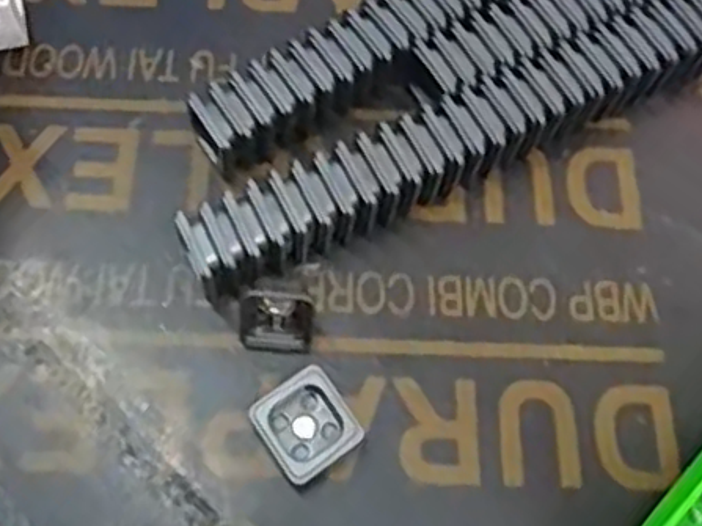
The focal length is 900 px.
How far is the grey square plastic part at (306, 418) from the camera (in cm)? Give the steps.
Edges: (277, 386), (332, 466)
Actual size ≈ 3.4 cm
Apparent size = √((332 − 277)² + (466 − 386)²) = 97 px
Depth = focal length × actual size ÷ apparent size = 900 × 3.4 ÷ 97 = 31.5 cm
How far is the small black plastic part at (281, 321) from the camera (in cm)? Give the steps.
Edges: (238, 321), (314, 321)
Actual size ≈ 2.7 cm
Apparent size = 314 − 238 = 76 px
Depth = focal length × actual size ÷ apparent size = 900 × 2.7 ÷ 76 = 32.0 cm
